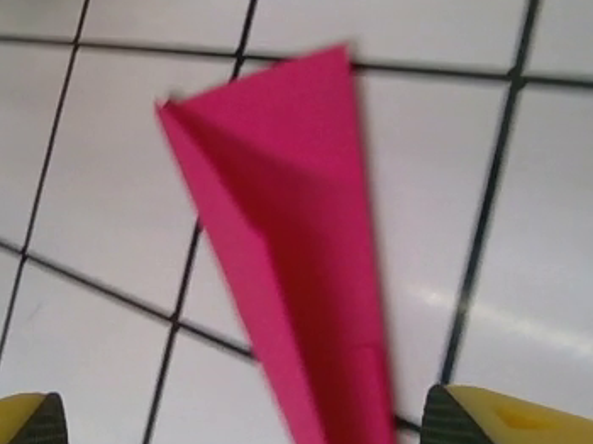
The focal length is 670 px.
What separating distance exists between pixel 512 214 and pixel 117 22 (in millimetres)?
187

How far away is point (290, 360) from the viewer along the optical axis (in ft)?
0.677

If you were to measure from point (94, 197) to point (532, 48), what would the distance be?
17.9cm

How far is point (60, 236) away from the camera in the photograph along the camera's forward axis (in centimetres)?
28.6

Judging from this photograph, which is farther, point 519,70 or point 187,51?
point 187,51

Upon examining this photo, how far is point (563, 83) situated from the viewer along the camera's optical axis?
0.181 m

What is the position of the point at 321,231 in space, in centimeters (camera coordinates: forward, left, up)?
(21.4, -0.7, -0.3)

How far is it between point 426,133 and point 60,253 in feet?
0.554

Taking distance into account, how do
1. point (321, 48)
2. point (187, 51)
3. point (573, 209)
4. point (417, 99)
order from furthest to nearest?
point (187, 51) → point (321, 48) → point (417, 99) → point (573, 209)

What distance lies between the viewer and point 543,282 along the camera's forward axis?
7.06 inches

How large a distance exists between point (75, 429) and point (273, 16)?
0.180 metres

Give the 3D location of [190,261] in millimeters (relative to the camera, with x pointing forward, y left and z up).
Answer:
(244, 39, -14)

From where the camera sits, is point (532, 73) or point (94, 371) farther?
point (94, 371)

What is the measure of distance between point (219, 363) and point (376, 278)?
6.6 centimetres

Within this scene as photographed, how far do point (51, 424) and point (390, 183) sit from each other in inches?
5.41

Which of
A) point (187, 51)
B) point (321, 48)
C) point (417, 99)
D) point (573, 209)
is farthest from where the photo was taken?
point (187, 51)

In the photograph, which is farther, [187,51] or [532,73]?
[187,51]

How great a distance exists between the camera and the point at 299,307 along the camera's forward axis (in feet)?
0.705

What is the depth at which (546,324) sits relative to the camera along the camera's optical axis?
0.178 meters

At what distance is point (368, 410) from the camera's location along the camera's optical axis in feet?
0.649

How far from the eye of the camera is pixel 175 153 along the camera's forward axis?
0.817ft

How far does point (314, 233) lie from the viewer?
0.705ft

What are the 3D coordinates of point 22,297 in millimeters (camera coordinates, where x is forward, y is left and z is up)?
(295, 124, -34)
